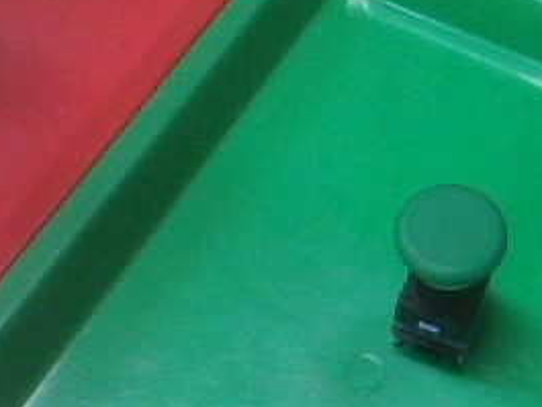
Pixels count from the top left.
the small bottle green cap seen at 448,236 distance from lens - 33.1 centimetres
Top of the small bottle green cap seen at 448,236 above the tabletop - 7.5 centimetres
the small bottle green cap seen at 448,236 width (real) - 3.6 centimetres
